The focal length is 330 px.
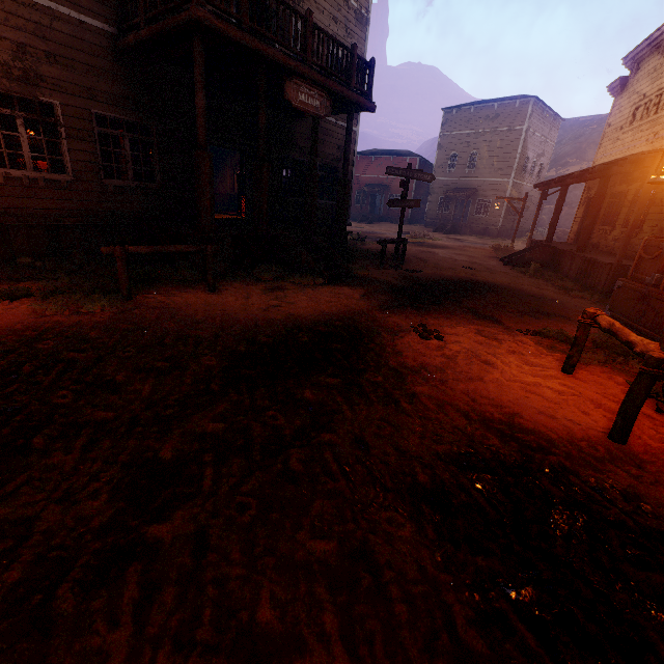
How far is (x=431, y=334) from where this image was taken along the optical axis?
18.0 ft

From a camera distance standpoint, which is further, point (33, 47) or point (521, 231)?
point (521, 231)

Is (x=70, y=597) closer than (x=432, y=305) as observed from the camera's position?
Yes

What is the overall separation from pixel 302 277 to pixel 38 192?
5.96 metres

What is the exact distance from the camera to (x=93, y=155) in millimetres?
7766

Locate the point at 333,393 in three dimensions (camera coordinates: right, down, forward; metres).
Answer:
(0.02, 0.66, 3.56)

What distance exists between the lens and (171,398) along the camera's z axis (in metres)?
3.21

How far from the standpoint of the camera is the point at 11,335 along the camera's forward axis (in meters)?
4.18

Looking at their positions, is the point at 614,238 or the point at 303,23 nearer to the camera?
the point at 303,23

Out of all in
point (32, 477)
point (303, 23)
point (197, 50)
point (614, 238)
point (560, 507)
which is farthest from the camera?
point (614, 238)

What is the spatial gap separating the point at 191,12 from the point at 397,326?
21.3 ft

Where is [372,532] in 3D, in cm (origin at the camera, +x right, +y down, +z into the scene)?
(26, 126, 209)

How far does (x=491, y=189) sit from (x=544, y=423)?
108 ft

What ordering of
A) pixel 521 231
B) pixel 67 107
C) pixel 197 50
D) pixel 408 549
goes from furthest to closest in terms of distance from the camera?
1. pixel 521 231
2. pixel 67 107
3. pixel 197 50
4. pixel 408 549

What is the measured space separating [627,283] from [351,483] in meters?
8.02

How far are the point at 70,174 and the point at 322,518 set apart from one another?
9236 mm

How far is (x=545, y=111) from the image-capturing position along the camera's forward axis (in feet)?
94.5

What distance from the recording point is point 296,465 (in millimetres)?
2527

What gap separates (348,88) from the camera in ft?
30.0

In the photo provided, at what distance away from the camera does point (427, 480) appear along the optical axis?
251 centimetres

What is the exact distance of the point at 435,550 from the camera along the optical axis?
2020 millimetres

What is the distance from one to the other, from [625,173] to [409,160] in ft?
81.9

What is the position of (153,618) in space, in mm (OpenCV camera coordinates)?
(-848, 1359, 1572)
